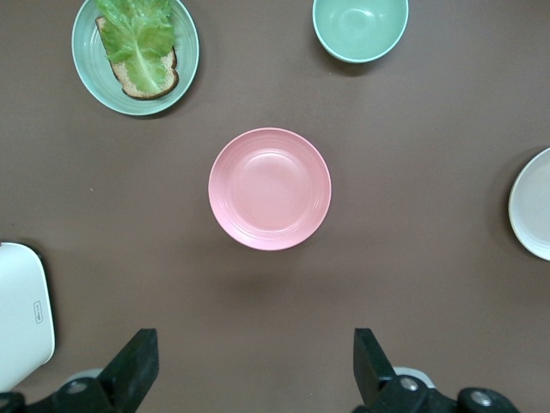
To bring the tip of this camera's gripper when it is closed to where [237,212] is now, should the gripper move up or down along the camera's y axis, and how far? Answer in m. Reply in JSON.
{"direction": "up", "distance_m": 0.059}

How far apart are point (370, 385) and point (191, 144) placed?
505 mm

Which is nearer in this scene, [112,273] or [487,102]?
[487,102]

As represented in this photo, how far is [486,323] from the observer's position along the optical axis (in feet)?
1.90

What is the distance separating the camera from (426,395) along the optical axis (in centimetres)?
9.9

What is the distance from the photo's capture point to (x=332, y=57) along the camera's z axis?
0.53m

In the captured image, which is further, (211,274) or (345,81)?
(211,274)

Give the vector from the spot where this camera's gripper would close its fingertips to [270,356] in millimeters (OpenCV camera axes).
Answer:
(-3, 205, 442)

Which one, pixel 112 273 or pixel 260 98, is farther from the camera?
pixel 112 273

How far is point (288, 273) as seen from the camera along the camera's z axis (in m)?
0.58

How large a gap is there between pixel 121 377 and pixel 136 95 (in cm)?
51.0

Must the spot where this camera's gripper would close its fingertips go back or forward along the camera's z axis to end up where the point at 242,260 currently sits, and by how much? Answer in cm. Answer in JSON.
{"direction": "forward", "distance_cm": 42.0}

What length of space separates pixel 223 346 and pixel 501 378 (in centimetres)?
50.4

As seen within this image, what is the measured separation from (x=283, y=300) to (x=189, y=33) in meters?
0.47

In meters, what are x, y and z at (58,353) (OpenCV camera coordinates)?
(-0.413, 0.270, 0.624)

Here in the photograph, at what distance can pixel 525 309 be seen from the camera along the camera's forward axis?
1.882 ft

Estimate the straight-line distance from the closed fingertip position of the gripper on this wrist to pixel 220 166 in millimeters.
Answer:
410

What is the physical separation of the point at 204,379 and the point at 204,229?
0.28m

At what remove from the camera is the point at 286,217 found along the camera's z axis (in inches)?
22.24

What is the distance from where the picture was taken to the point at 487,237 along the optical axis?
56.0 centimetres

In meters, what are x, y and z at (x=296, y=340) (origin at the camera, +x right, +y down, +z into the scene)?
(0.035, 0.234, 0.599)

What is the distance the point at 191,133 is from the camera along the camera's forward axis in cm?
55.7

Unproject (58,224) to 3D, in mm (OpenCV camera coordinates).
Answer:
(-391, 26, 588)

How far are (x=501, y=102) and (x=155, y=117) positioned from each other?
56.5 cm

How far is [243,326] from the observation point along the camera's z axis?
0.60 metres
